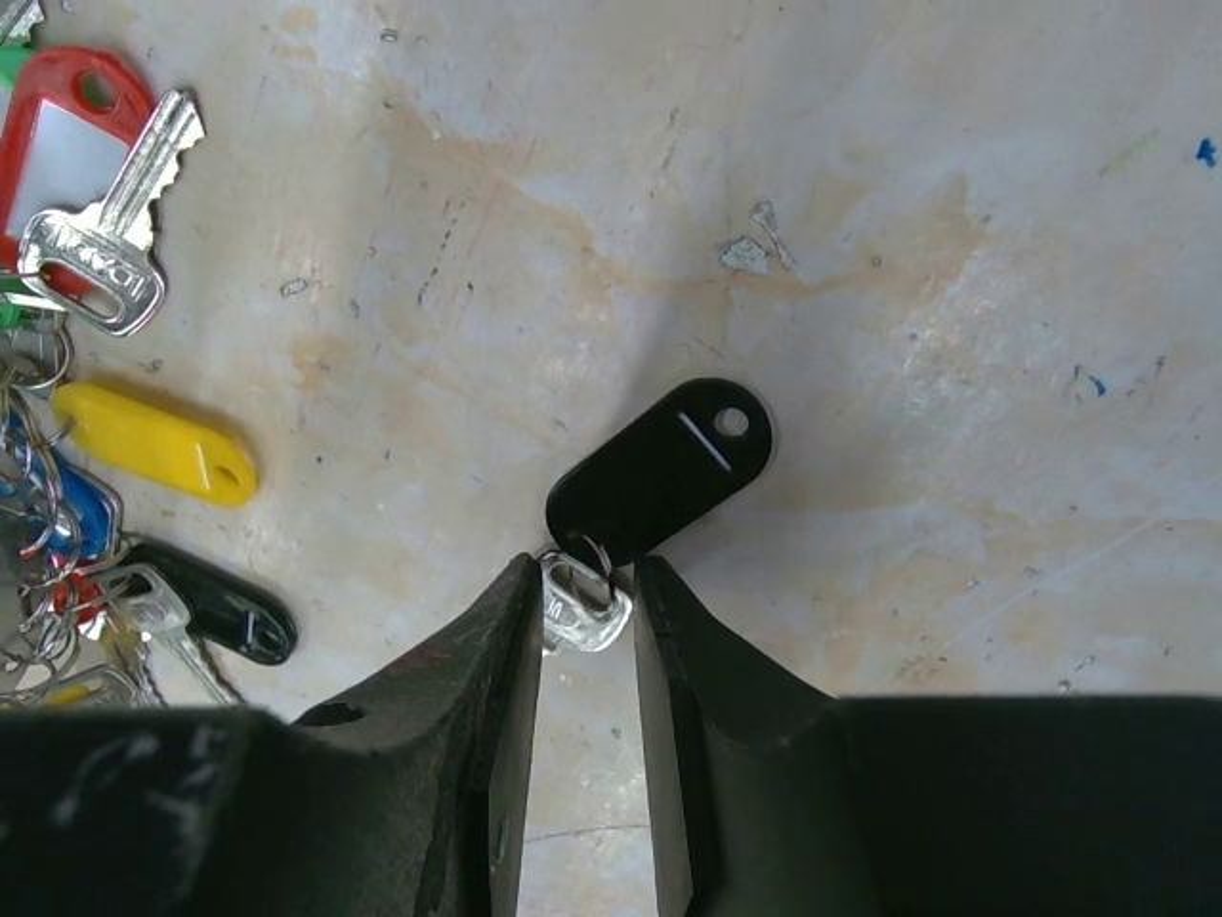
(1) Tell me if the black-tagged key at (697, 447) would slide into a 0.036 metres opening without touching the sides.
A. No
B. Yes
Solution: B
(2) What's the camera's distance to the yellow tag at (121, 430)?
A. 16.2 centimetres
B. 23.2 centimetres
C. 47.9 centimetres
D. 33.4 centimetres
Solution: A
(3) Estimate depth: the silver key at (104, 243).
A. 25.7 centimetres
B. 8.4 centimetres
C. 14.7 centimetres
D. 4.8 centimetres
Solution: C
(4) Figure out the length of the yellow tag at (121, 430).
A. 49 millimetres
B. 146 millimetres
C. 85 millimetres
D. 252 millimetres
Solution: A
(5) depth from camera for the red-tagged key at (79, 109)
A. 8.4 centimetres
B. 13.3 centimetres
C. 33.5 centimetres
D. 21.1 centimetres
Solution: B
